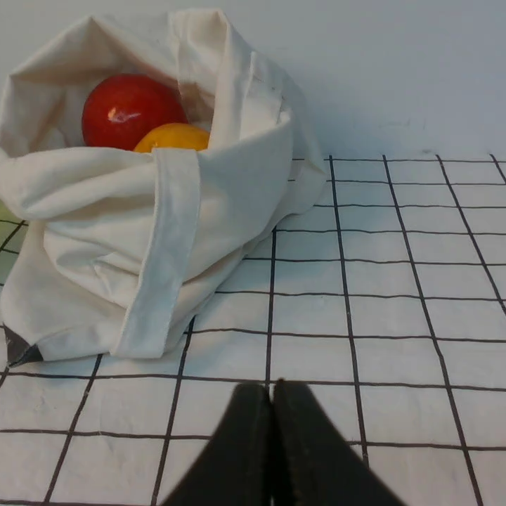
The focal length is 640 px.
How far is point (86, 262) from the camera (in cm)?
40.9
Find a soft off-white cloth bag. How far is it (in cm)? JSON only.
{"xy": [150, 222], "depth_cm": 38.4}
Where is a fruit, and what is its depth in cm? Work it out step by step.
Pixel: (132, 104)
Endpoints: (82, 132), (171, 88)
Apparent size = sqrt((171 - 82)**2 + (132 - 88)**2) = 99 px
Real size ~ 7.7 cm
Distance from the camera = focal length * real size / apparent size = 640 * 7.7 / 99 = 49.8 cm
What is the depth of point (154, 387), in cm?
35.5
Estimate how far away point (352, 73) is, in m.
0.564
